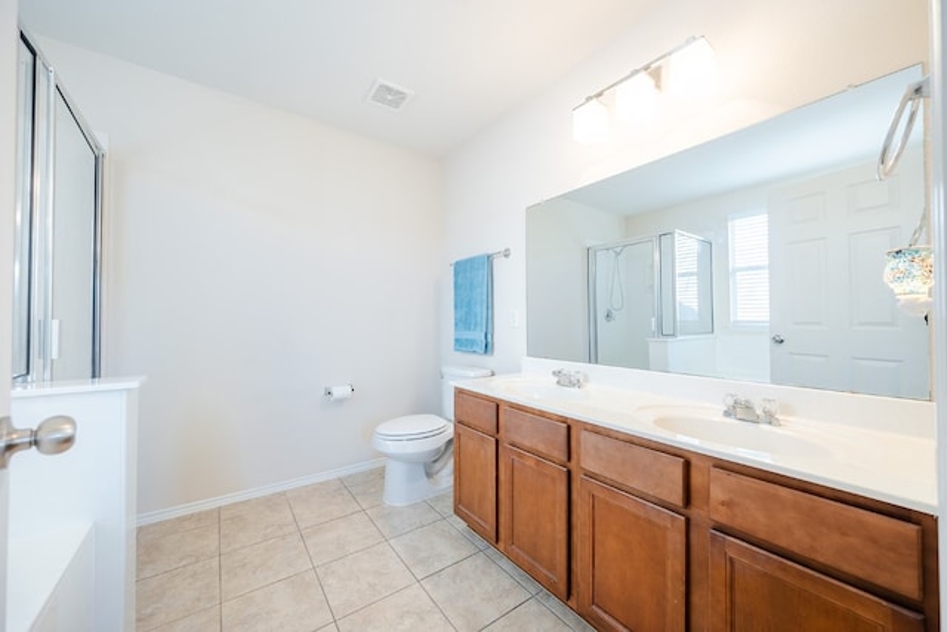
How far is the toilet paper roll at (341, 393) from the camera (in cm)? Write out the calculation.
Opposite edges: (324, 394), (354, 391)
Physical span ≈ 20.7 cm
Span in pixels = √((354 − 324)² + (394 − 391)²) = 30 px
Focal length ≈ 370 px
Depth = focal length × physical span / span in pixels = 370 × 20.7 / 30 = 255.3 cm
